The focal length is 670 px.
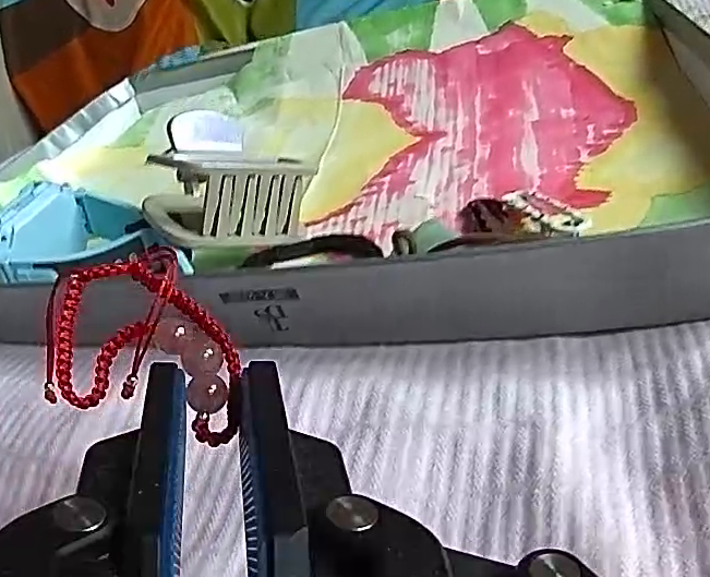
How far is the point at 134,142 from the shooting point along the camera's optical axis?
392 millimetres

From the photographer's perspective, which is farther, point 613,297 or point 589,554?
point 613,297

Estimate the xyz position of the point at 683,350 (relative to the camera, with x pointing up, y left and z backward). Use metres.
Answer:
(-0.018, -0.085, -0.158)

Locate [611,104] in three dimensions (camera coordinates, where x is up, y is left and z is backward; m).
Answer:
(0.080, -0.122, -0.287)

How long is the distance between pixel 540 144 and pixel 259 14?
110.3cm

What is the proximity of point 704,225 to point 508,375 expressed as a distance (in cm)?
6.2

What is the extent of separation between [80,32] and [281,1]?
43.2cm

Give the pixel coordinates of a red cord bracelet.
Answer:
[118,338]

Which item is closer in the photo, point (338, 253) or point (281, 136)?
point (338, 253)

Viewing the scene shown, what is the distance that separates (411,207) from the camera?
255mm

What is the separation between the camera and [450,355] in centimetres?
17.8

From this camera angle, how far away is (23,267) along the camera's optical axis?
0.227 m

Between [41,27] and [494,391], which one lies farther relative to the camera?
[41,27]

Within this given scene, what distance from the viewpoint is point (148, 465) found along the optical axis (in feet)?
0.275

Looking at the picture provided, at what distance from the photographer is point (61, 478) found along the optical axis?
164 mm

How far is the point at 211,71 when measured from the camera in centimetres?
41.3

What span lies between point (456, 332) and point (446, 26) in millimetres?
244

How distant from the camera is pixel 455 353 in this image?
0.178m
